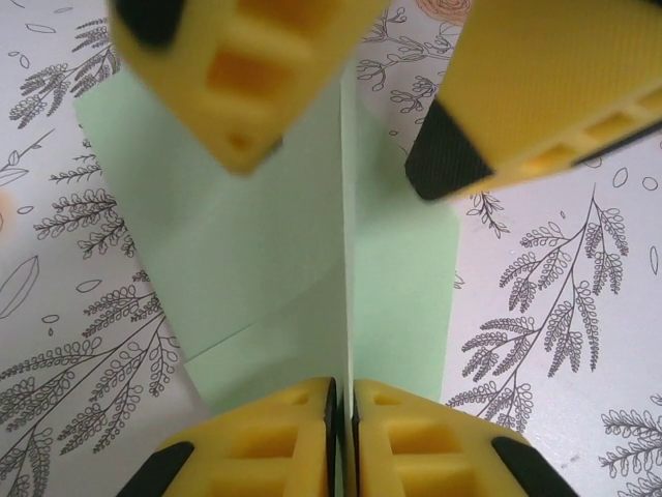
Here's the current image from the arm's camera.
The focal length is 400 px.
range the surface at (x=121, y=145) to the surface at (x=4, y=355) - 0.075 m
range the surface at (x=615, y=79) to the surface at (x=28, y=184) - 0.165 m
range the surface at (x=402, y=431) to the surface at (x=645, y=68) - 0.071 m
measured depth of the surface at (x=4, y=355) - 0.111 m
